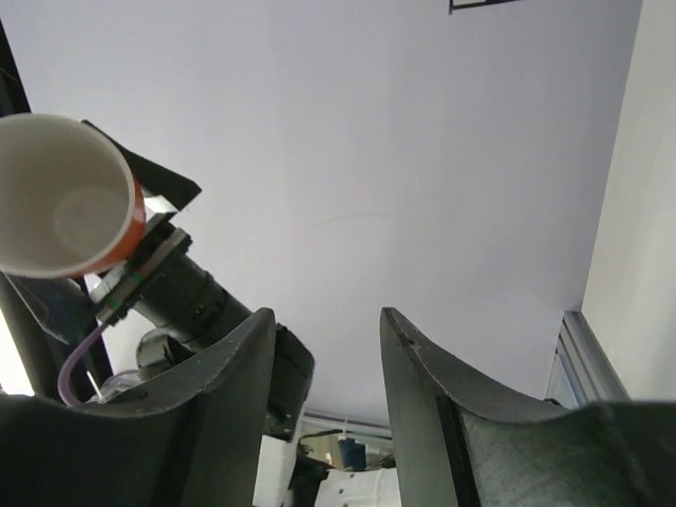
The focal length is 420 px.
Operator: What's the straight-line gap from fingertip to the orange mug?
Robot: 21.6 cm
